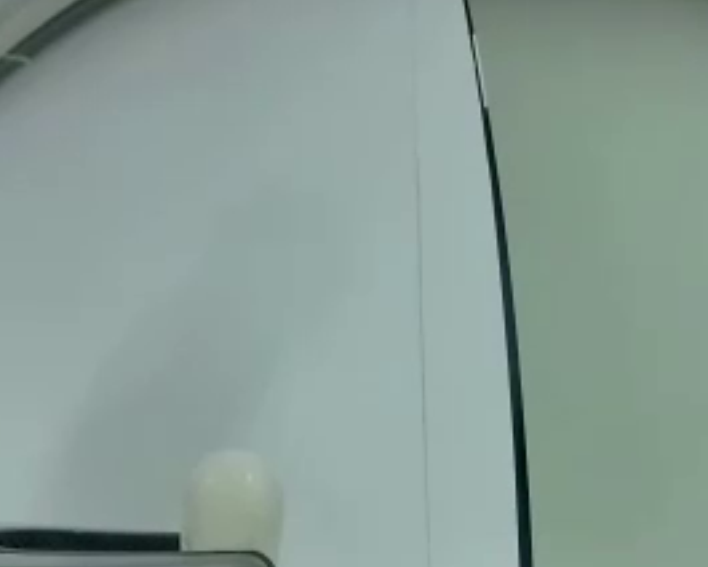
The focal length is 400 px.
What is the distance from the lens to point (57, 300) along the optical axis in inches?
28.50

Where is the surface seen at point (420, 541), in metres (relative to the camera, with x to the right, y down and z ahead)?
(0.066, 0.272, 0.365)

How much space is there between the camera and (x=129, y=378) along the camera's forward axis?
0.580 meters

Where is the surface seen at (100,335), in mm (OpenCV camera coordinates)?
(-423, 64, 639)

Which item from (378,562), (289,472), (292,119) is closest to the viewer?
(378,562)

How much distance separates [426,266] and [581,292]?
341mm

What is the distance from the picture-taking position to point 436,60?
684 mm

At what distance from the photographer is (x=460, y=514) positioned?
366mm

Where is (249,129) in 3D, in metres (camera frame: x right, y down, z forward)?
(-0.181, -0.269, 0.728)

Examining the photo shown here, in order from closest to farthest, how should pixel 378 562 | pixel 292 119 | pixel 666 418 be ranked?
pixel 378 562 < pixel 666 418 < pixel 292 119

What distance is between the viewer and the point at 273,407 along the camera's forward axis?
1.590ft

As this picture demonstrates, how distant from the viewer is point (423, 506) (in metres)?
0.381

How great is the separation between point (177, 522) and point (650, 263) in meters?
0.883

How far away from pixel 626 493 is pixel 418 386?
40.6cm

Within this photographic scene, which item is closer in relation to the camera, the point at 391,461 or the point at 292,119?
the point at 391,461

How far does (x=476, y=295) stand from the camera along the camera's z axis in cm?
47.0

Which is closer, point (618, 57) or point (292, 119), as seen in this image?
point (292, 119)

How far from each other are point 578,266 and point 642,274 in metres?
0.123

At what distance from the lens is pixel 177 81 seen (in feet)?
2.954

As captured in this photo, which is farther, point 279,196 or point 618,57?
point 618,57

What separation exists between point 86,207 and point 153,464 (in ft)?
1.876

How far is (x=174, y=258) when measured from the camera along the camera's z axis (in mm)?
647

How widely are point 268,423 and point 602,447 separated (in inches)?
20.10
